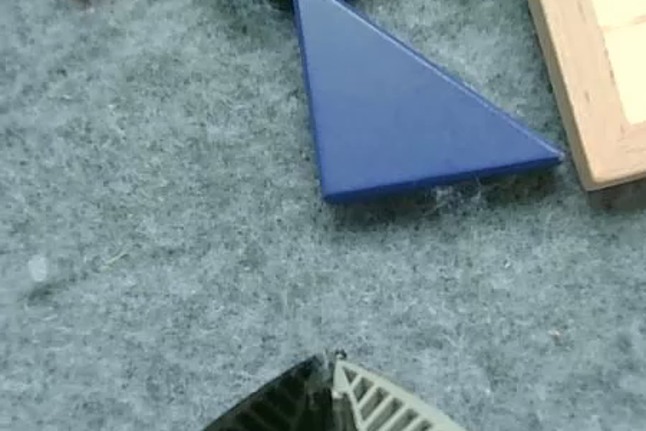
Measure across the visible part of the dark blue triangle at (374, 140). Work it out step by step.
Actual size: about 3.3 cm
Opposite edges: (334, 200), (429, 61)
Apparent size = sqrt((429 - 334)^2 + (200 - 61)^2) = 168 px
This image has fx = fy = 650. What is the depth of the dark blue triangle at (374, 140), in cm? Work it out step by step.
Distance = focal length * actual size / apparent size = 650 * 3.3 / 168 = 12.8 cm
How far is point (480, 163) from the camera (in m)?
0.124
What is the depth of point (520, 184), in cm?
13.3
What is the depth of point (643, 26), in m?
0.129
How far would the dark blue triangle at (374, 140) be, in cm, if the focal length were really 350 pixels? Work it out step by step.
Distance = focal length * actual size / apparent size = 350 * 3.3 / 168 = 6.9 cm
